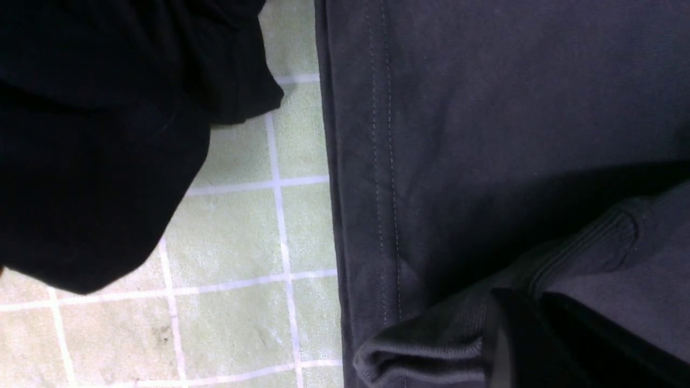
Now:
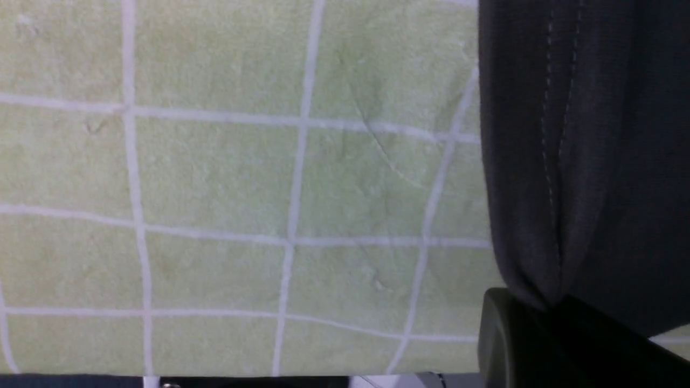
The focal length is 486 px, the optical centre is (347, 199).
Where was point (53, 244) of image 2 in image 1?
out of view
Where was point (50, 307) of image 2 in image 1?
out of view
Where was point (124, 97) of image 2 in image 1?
out of view
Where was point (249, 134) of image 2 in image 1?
out of view
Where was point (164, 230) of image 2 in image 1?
out of view
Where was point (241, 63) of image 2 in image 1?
out of view
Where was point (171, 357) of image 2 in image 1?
out of view
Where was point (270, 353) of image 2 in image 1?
out of view
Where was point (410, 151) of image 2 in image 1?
out of view
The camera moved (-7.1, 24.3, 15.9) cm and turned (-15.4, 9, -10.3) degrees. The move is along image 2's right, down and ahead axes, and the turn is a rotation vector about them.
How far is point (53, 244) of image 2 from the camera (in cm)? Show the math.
In image 1: out of view, so can't triangulate
Depth by eye ≈ 16.5 cm
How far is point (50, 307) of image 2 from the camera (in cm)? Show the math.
In image 1: out of view, so can't triangulate
Depth by eye ≈ 17.6 cm
